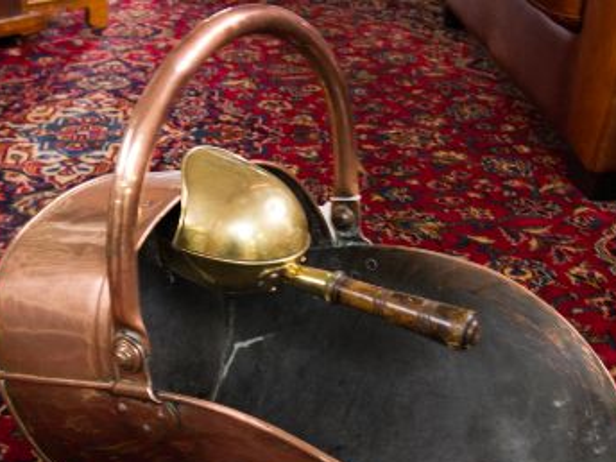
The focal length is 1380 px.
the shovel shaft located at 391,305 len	13.2cm
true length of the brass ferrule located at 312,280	3.7cm
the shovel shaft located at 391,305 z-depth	89.6cm
